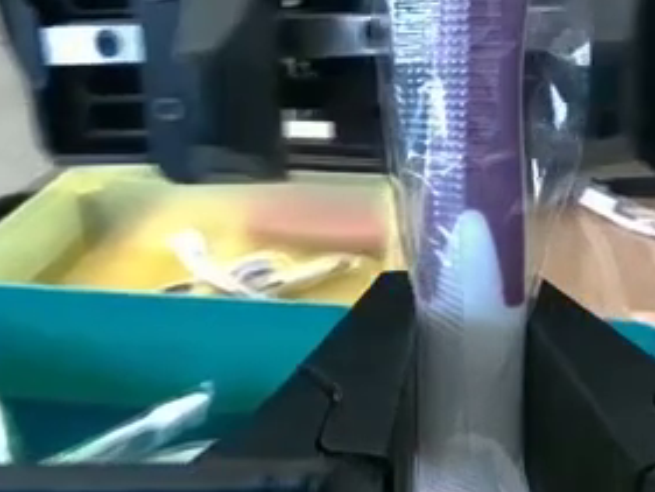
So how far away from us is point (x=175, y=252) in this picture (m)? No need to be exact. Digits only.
0.56

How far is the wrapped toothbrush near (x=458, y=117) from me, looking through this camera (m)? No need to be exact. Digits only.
0.09

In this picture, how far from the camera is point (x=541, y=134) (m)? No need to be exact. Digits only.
0.09

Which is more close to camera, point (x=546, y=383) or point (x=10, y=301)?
point (x=546, y=383)

